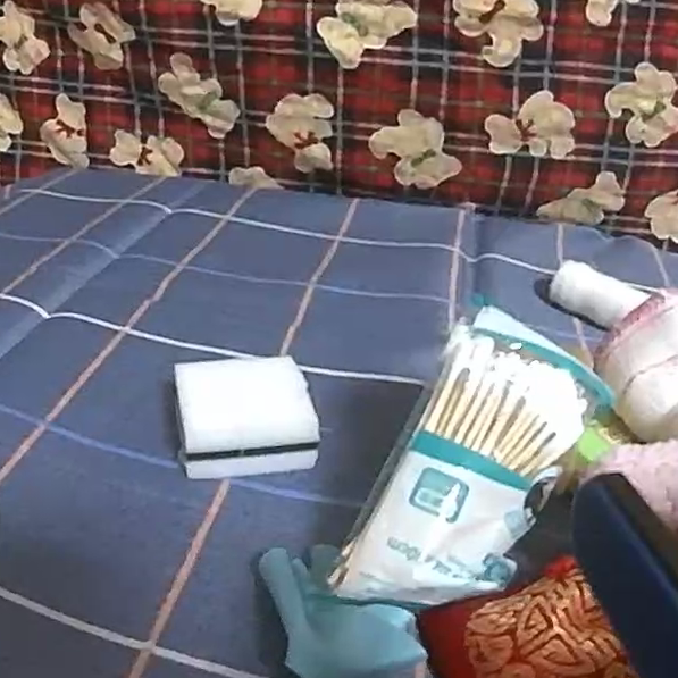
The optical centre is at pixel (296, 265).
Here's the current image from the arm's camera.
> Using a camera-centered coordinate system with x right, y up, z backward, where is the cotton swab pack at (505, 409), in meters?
0.077, -0.044, -0.227
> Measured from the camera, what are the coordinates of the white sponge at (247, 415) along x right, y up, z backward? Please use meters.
-0.014, -0.056, -0.286
